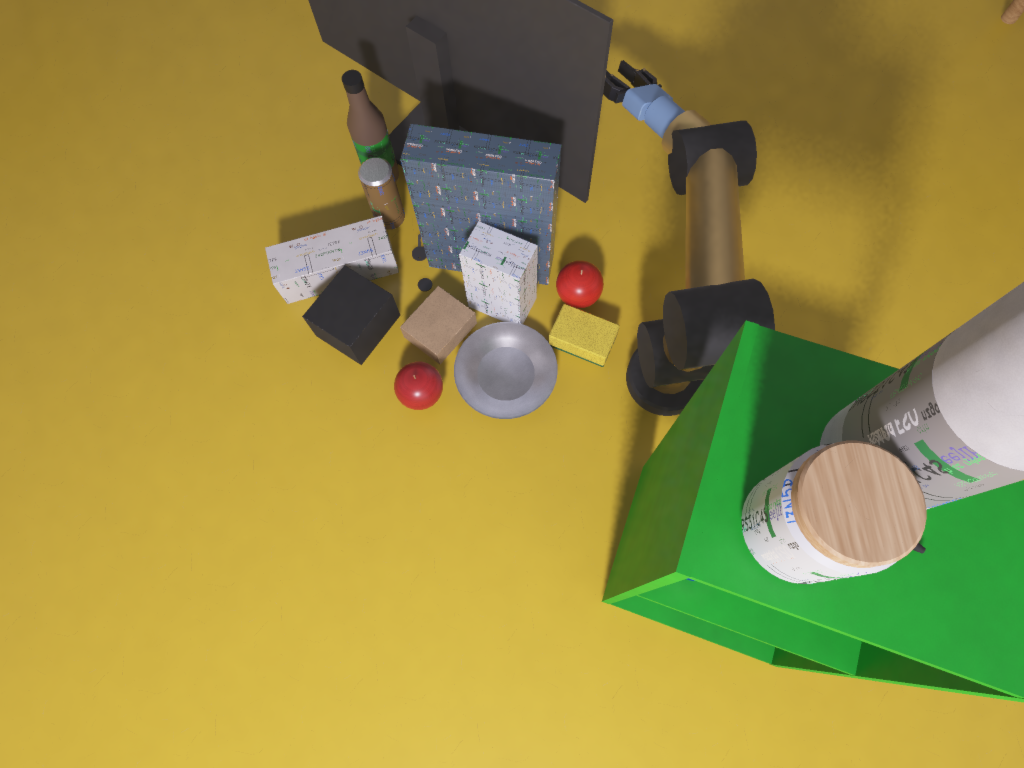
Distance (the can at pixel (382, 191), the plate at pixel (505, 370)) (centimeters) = 34.3
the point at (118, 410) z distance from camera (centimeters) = 110.9
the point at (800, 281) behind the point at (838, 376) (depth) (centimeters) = 61.5
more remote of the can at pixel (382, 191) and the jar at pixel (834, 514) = can
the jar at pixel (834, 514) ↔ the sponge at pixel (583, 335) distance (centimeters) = 71.2
